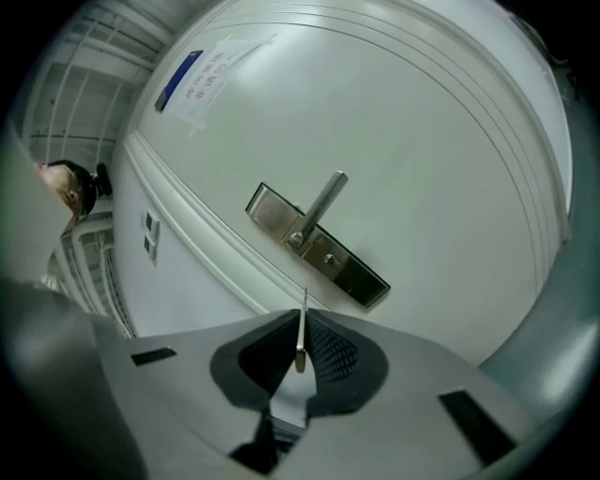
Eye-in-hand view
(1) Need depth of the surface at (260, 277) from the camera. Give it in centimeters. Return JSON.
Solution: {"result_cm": 30.1}
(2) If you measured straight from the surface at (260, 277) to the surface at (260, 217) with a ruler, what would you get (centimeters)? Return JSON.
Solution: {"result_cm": 13.1}
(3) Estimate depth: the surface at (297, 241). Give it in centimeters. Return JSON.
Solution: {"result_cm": 20.8}
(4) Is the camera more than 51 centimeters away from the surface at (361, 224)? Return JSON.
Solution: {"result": false}
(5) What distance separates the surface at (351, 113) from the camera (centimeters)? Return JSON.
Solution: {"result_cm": 19.7}
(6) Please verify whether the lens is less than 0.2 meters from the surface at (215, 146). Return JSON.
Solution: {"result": false}
